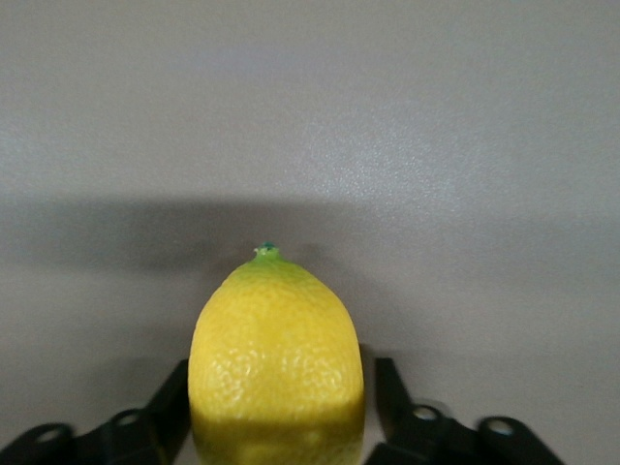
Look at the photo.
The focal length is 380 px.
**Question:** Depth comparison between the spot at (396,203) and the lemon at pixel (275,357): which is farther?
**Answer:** spot at (396,203)

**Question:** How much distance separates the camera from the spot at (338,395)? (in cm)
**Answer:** 11.0

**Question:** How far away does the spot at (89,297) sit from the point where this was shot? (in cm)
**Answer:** 15.9

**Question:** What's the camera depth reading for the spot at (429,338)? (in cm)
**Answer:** 16.2

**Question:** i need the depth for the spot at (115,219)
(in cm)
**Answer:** 15.6

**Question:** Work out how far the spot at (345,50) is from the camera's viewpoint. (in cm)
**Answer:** 15.1

